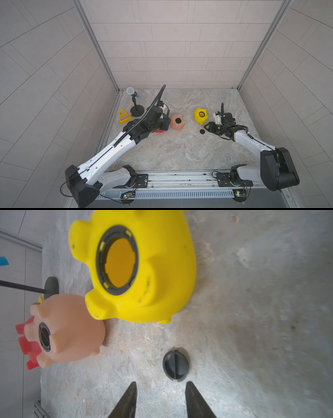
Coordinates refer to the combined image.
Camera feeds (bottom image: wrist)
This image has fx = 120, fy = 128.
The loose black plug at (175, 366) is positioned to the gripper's right.
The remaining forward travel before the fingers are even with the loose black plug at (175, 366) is 51 millimeters.
